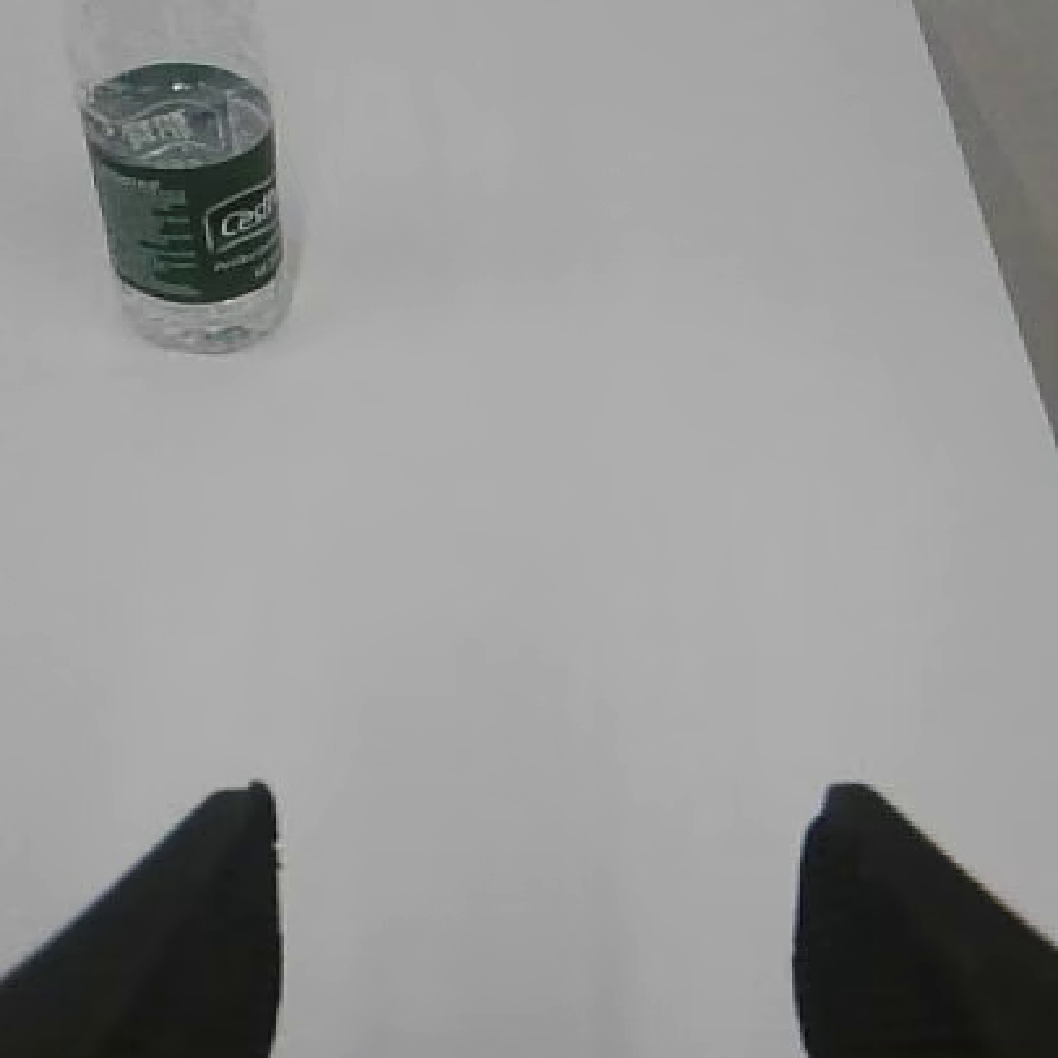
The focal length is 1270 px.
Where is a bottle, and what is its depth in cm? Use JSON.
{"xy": [165, 58], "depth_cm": 38.4}
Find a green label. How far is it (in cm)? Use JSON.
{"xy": [194, 235], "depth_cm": 41.9}
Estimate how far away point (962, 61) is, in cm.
76.0
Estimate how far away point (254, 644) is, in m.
0.393
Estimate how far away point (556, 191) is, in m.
0.537
